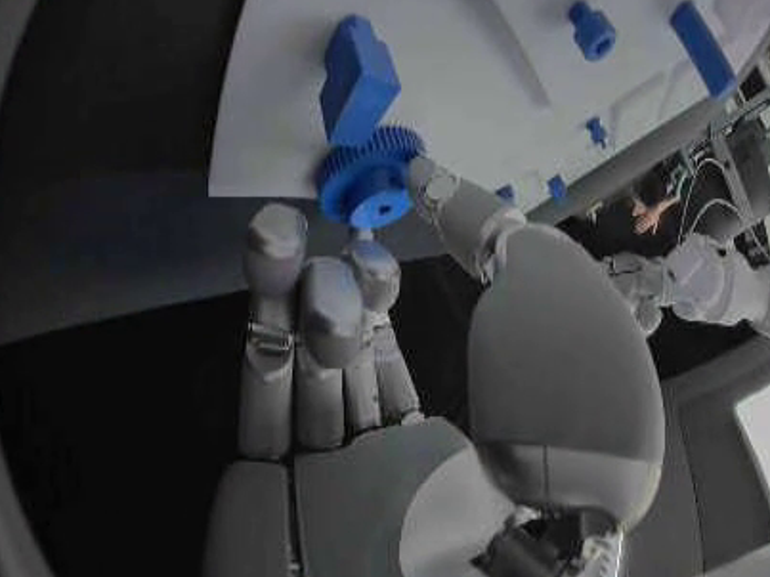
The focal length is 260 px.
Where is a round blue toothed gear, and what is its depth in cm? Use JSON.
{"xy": [356, 186], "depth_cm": 11.8}
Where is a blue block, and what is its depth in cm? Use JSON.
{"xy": [360, 86], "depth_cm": 5.3}
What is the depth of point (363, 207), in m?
0.120
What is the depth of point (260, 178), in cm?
10.1
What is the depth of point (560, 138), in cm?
18.6
